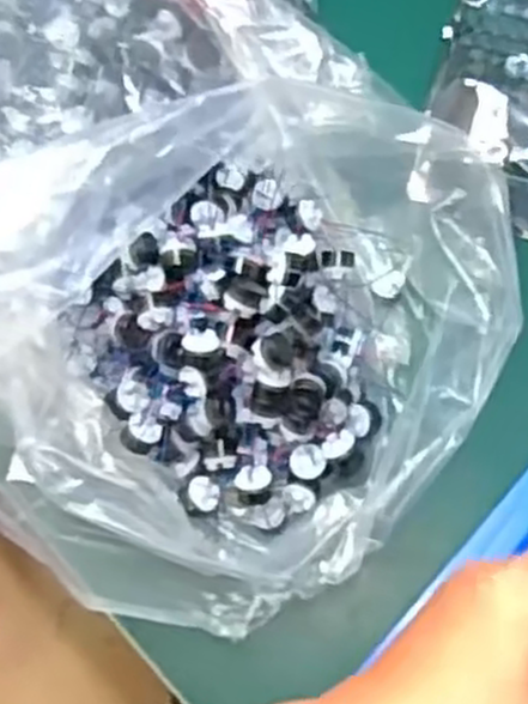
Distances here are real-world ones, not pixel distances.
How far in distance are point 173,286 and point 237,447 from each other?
105 mm

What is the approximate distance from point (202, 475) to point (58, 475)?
0.092 metres

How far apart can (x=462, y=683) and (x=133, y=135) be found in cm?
32.0

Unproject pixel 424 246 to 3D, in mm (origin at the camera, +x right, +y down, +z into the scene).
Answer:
(109, -72, 641)

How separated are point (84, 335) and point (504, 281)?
27.0 cm

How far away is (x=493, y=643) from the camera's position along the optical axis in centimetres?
29.5

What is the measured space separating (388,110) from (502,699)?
16.37 inches

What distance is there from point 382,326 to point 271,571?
174 mm

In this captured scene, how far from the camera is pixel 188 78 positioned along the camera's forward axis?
612 millimetres

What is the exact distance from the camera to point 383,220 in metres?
0.649

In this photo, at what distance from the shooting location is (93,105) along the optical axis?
2.083ft

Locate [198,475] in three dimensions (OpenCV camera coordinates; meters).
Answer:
(-0.040, 0.075, 0.598)

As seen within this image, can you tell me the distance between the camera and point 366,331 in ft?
2.024

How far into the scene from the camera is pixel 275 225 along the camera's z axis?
2.033 ft

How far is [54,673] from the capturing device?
1363 millimetres

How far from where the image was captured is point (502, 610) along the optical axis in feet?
0.979

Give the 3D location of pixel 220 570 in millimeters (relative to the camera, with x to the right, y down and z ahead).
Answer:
(-24, 127, 570)

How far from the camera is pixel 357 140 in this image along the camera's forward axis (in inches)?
24.14
